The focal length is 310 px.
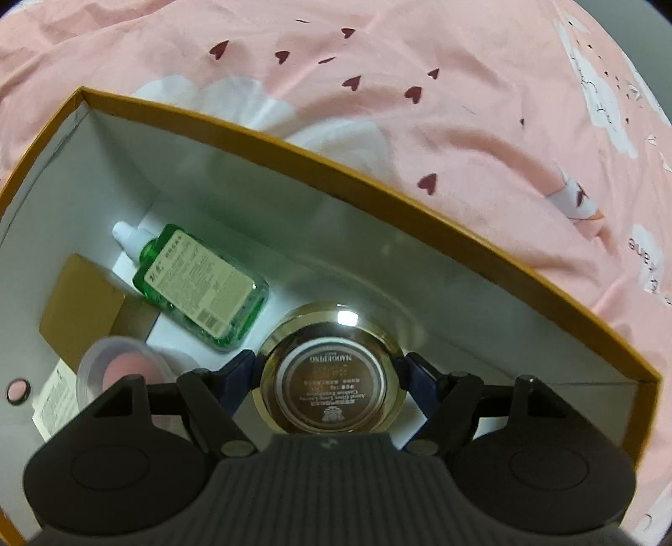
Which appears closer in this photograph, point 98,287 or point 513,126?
point 98,287

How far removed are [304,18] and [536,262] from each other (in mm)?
254

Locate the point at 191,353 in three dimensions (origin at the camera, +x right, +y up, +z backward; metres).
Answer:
(-0.083, -0.042, -0.173)

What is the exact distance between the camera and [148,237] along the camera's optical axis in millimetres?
171

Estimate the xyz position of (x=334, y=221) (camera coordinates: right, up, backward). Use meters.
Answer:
(0.001, 0.022, -0.111)

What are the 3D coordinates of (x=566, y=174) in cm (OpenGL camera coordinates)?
(17.4, 8.0, -17.4)

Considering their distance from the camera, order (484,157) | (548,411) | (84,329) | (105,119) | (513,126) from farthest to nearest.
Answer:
(513,126) > (484,157) > (84,329) > (105,119) > (548,411)

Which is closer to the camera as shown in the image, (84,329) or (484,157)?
(84,329)

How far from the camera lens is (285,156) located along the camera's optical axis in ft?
0.29

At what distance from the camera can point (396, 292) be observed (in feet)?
0.47

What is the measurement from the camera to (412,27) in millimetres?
229

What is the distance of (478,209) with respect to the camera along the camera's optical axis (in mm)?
155

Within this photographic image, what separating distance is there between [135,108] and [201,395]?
11.1 cm

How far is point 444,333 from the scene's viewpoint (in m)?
0.16

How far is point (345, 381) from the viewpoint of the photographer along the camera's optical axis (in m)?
0.12

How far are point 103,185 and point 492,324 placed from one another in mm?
219

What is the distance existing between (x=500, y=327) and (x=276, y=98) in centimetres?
18.6

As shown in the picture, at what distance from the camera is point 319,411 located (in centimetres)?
12.1

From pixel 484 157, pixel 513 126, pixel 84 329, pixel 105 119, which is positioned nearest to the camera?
pixel 105 119

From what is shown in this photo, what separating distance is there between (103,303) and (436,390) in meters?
0.17

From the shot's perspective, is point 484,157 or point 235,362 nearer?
point 235,362

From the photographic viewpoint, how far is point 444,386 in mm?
91

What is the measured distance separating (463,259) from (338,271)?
0.08 m
